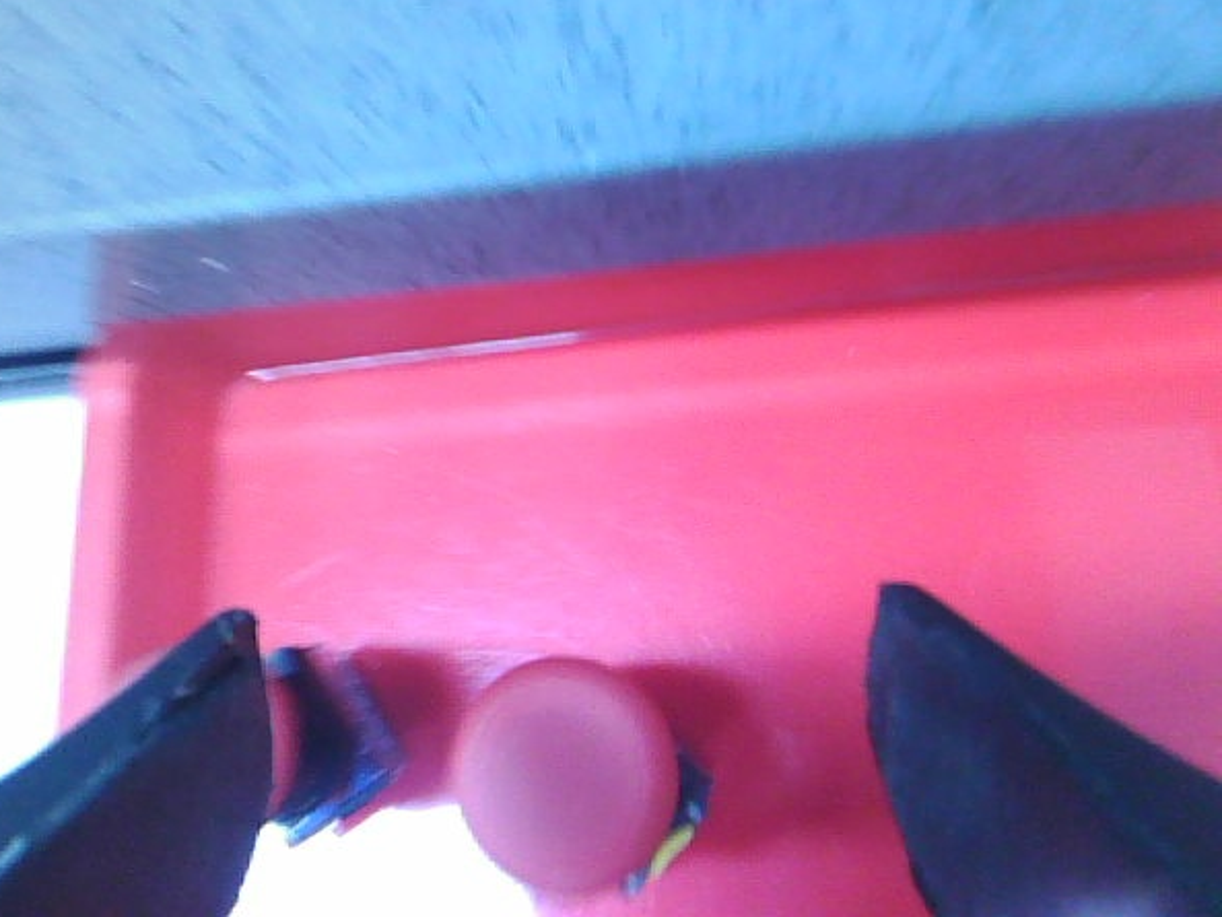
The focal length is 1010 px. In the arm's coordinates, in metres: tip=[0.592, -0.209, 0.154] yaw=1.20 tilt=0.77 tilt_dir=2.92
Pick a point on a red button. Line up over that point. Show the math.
Red button: pixel (565, 761)
Where the gripper would land: (631, 721)
Gap right in the picture ≈ -0.012 m
Gap up in the picture ≈ -0.006 m
Picture right, in the arm's axes = (cos(yaw), sin(yaw)) = (cos(1.20), sin(1.20)) = (0.362, 0.932)
Picture up, in the arm's axes = (-sin(yaw), cos(yaw)) = (-0.932, 0.362)
Move = gap right × picture right + gap up × picture up = -0.012 × (0.362, 0.932) + (-0.006) × (-0.932, 0.362) = (0.001, -0.013) m
New position = tip + move = (0.592, -0.209) + (0.001, -0.013) = (0.593, -0.222) m
Length of the move = √(0.001² + (-0.013)²) = 0.013 m
Lined up already (within 0.02 m)? 0.013 < 0.02, so yes
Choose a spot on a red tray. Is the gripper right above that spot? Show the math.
Red tray: pixel (660, 472)
Where the gripper would land: (631, 721)
Gap right in the picture ≈ 0.002 m
Gap up in the picture ≈ 0.066 m
Picture right, in the arm's axes = (cos(yaw), sin(yaw)) = (cos(1.20), sin(1.20)) = (0.362, 0.932)
Picture up, in the arm's axes = (-sin(yaw), cos(yaw)) = (-0.932, 0.362)
Move = gap right × picture right + gap up × picture up = 0.002 × (0.362, 0.932) + 0.066 × (-0.932, 0.362) = (-0.061, 0.026) m
New position = tip + move = (0.592, -0.209) + (-0.061, 0.026) = (0.531, -0.183) m
Length of the move = √((-0.061)² + 0.026²) = 0.066 m
Lined up (within 0.02 m)? 0.066 ≥ 0.02, so no
